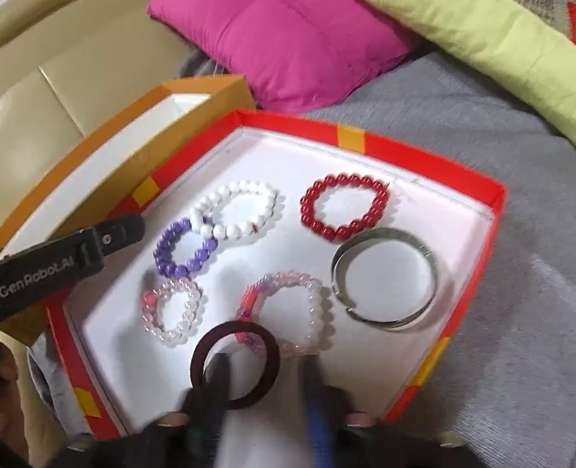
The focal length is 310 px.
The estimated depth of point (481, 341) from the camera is 0.132 meters.
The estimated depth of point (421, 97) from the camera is 0.309 meters.
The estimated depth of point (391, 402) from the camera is 0.120 meters.
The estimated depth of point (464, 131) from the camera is 0.258 meters.
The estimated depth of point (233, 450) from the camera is 0.120 meters.
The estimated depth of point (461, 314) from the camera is 0.117 meters.
